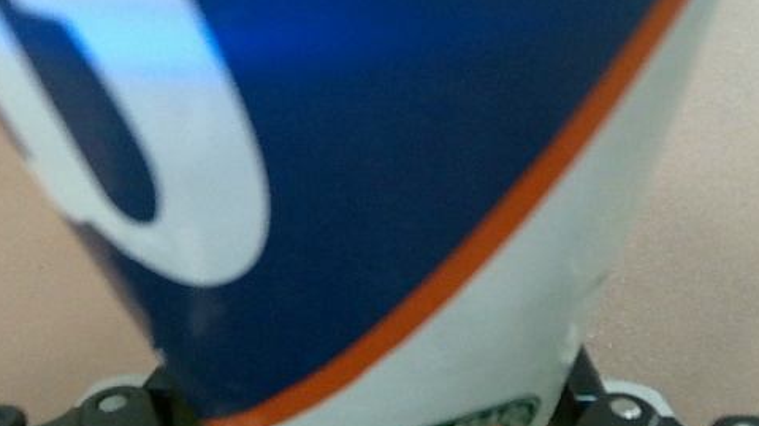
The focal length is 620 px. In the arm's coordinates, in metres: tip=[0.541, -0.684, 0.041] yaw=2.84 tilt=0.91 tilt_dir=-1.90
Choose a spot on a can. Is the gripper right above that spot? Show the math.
Can: pixel (390, 87)
Spot straight below the gripper: (390, 421)
Offset right in the picture ≈ 0.003 m
Offset up in the picture ≈ -0.031 m (measured parallel to the ground, though from here the point appears above the landing spot)
Picture right, in the arm's axes = (cos(yaw), sin(yaw)) = (cos(2.84), sin(2.84)) = (-0.955, 0.297)
Picture up, in the arm's axes = (-sin(yaw), cos(yaw)) = (-0.297, -0.955)
Move = offset right × picture right + offset up × picture up = 0.003 × (-0.955, 0.297) + (-0.031) × (-0.297, -0.955) = (0.006, 0.030) m
Goal = tip + move = (0.541, -0.684) + (0.006, 0.030) = (0.547, -0.654) m
Length of the move = √(0.006² + 0.030²) = 0.031 m
Lined up (within 0.02 m)? 0.031 ≥ 0.02, so no
